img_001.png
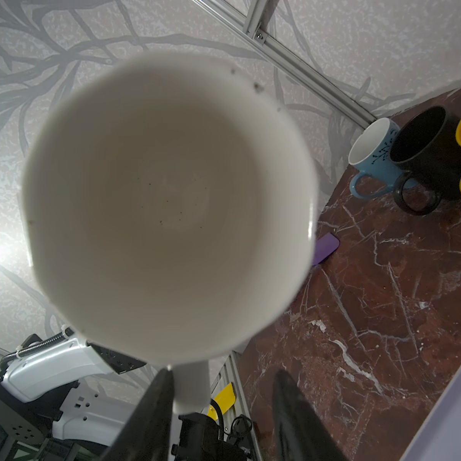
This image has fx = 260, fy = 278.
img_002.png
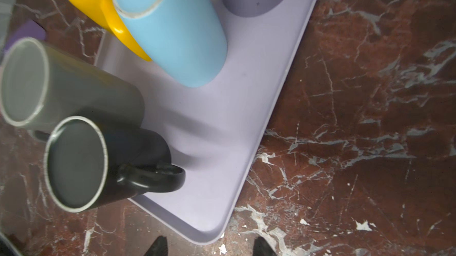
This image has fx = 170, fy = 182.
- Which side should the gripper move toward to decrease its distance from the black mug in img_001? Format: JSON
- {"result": "right"}
